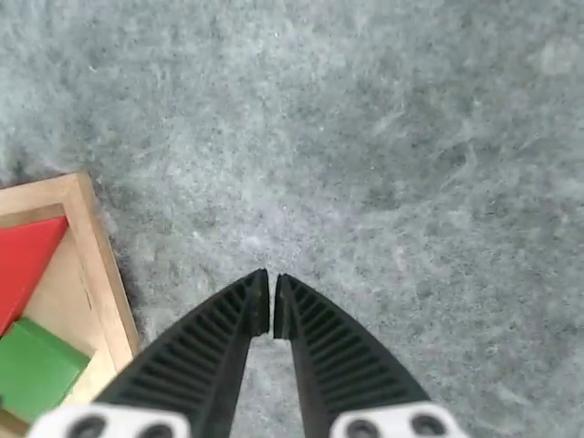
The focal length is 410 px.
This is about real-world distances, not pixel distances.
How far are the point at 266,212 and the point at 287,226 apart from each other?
11 millimetres

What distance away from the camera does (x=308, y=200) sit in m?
0.17

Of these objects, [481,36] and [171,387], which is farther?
[481,36]

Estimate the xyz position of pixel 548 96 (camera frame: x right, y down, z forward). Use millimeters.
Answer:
(96, -48, 160)

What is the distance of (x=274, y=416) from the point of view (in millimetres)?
190

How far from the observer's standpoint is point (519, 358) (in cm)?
18.0

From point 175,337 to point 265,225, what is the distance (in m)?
0.08

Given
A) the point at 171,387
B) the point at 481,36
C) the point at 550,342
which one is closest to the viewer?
the point at 171,387

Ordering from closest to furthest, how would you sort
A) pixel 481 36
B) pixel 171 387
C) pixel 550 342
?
pixel 171 387 → pixel 481 36 → pixel 550 342

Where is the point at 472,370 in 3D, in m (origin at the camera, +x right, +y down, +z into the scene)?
(0.076, 0.066, 0.182)

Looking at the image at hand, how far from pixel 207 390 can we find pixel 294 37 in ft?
0.43

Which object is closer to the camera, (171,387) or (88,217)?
(171,387)

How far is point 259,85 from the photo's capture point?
0.539 feet

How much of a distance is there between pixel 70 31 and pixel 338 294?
0.15 meters

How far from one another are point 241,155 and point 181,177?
0.089ft

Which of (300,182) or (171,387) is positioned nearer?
(171,387)

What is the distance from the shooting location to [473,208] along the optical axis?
168mm

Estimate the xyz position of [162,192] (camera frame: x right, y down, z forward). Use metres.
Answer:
(-0.058, -0.012, 0.174)

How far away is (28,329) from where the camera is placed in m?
0.18

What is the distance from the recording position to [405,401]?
0.08 metres

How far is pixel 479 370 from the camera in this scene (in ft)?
0.59

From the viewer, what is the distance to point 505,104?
0.16 m

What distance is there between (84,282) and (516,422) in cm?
20.2
